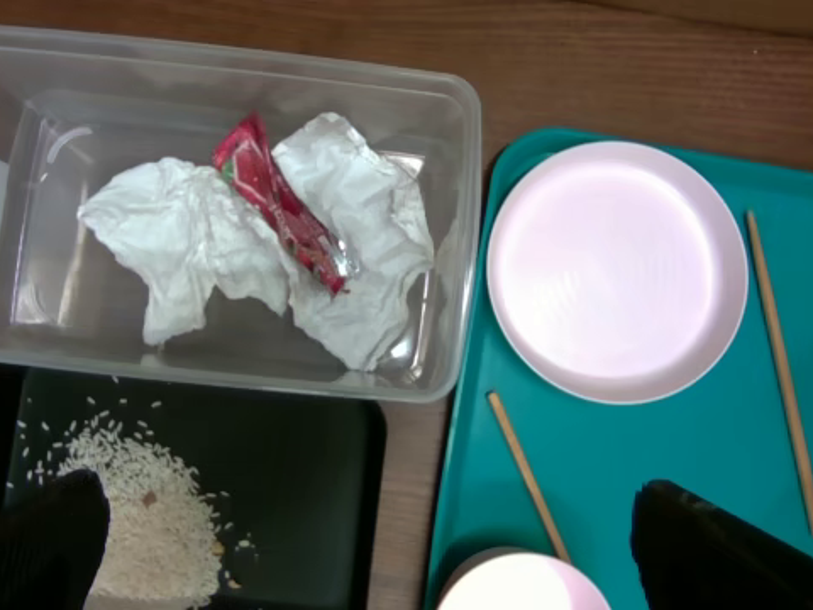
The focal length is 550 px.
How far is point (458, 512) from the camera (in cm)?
39.2
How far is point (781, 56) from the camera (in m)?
0.428
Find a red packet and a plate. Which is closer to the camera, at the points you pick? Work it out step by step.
Red packet: pixel (244, 163), depth: about 36.3 cm
Plate: pixel (617, 256), depth: about 40.8 cm
Compare the depths: 36.3 < 40.8
Closer: red packet
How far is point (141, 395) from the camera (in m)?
0.392
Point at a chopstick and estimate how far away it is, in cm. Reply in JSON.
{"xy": [752, 226], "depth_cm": 41.1}
